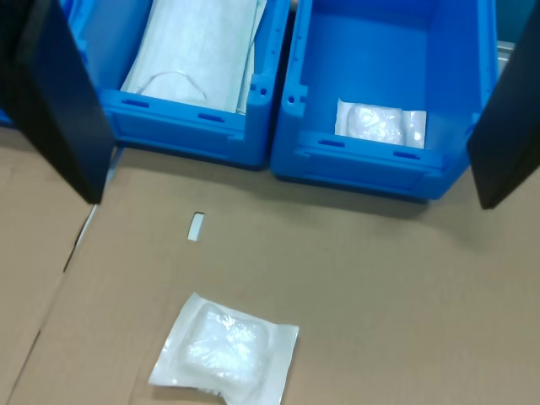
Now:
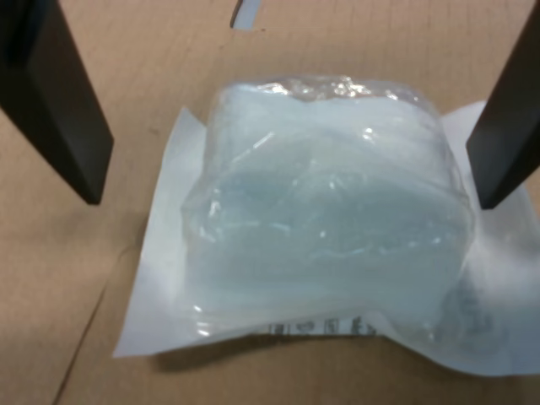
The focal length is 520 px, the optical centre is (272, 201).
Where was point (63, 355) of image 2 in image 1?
[128, 392]
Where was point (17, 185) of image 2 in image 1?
[101, 320]
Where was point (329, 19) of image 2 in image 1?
[231, 238]
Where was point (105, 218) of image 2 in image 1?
[138, 338]
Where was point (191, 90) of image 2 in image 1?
[170, 275]
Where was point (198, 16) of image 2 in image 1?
[173, 229]
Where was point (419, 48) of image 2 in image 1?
[265, 260]
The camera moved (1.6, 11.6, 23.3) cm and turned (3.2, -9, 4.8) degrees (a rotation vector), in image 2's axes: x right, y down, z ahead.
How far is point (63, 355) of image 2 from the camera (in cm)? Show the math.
In image 1: (128, 392)
Lens distortion: small
Without the rotation = (128, 392) rotated by (-3.2, 9, -4.8) degrees = (228, 428)
Parallax in x = 228 - 63 = 165 px
Pixels from centre = 228 - 272 = -44 px
Depth = (focal length * move right - pixels from centre * move ahead) / parallax = (520 * 1.6 - (-44) * 23.3) / 165 = (832 - (-1025.2)) / 165 = 1857.2 / 165 = 11.3 cm
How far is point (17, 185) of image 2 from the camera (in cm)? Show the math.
In image 1: (101, 320)
Lens distortion: small
Without the rotation = (101, 320) rotated by (-3.2, 9, -4.8) degrees = (197, 356)
Parallax in x = 197 - 17 = 180 px
Pixels from centre = 197 - 272 = -75 px
Depth = (focal length * move right - pixels from centre * move ahead) / parallax = (520 * 1.6 - (-75) * 23.3) / 180 = (832 - (-1747.5)) / 180 = 2579.5 / 180 = 14.3 cm
